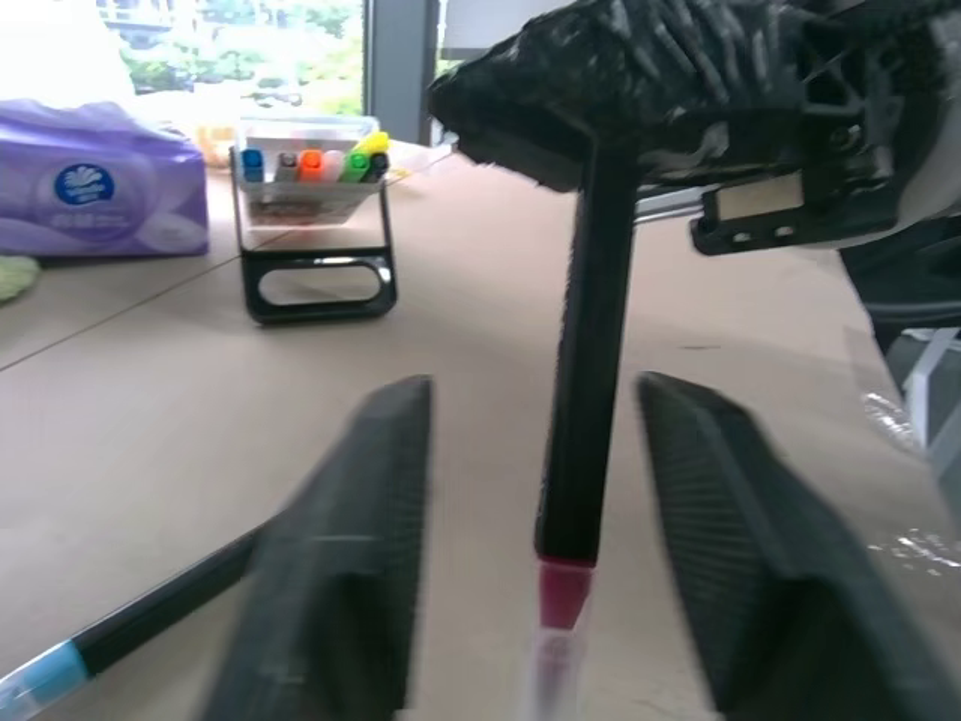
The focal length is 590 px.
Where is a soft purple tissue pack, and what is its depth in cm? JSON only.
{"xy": [98, 181], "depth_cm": 30.5}
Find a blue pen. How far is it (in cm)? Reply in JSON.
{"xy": [251, 158], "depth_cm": 27.7}
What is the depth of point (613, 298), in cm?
10.3
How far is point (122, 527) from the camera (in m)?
0.182
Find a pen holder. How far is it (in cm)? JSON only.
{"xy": [281, 209], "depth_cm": 30.7}
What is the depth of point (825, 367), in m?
0.326
